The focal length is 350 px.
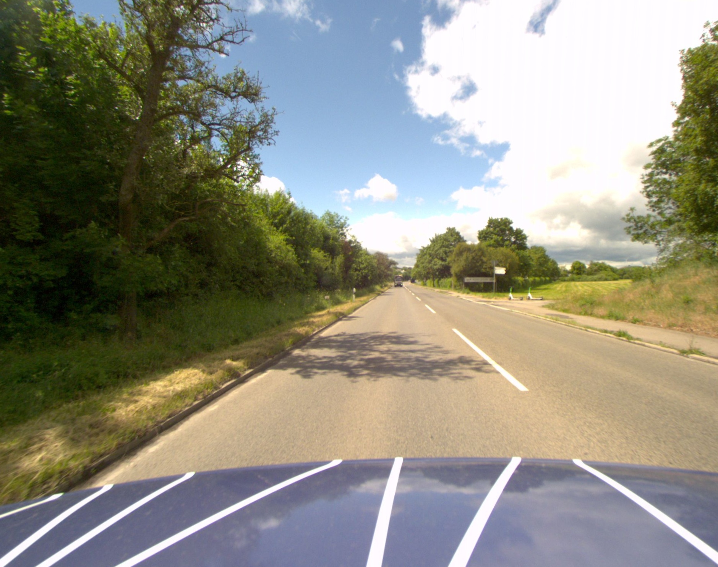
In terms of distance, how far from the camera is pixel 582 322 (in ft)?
42.4

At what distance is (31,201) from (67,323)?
2358 mm

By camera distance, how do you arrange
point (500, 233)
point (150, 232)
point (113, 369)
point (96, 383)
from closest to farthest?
point (96, 383) → point (113, 369) → point (150, 232) → point (500, 233)

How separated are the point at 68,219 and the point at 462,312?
49.8ft

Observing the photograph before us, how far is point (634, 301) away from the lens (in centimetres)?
1265

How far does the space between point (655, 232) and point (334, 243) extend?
26492mm

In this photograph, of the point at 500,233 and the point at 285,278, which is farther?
the point at 500,233

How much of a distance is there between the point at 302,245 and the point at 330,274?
20.9ft

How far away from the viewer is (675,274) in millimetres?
12728

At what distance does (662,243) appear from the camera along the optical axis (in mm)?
15894

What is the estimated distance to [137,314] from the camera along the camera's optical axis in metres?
9.62

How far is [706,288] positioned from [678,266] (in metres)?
3.97

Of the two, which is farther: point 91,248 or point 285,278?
point 285,278

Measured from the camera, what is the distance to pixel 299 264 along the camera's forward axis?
2494 centimetres

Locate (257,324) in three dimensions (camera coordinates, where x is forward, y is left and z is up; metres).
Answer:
(12.38, 3.33, -1.39)

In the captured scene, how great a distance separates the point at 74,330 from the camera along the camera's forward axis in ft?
24.5

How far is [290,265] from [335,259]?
16840 millimetres

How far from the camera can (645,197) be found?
1612 centimetres

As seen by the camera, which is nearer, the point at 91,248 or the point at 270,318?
the point at 91,248

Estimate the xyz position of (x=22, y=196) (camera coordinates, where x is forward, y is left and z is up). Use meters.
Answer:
(7.14, 6.03, 1.58)

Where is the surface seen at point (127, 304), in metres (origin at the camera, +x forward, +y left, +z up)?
(8.70, 5.22, -0.48)

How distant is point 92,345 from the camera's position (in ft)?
25.8

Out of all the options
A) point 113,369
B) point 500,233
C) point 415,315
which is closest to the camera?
point 113,369
